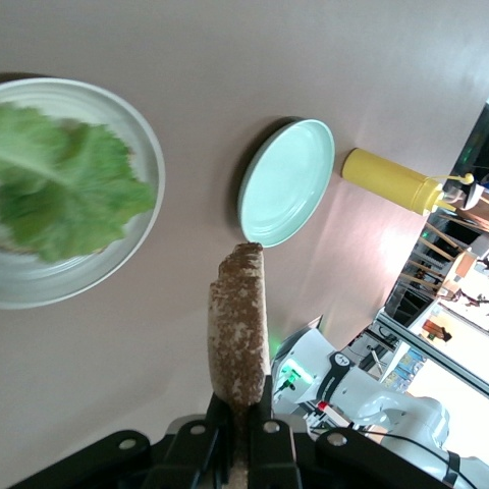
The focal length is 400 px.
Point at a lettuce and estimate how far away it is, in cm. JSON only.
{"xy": [68, 194], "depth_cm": 32.3}
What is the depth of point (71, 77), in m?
0.312
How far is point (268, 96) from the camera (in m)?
0.492
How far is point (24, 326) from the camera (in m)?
0.389
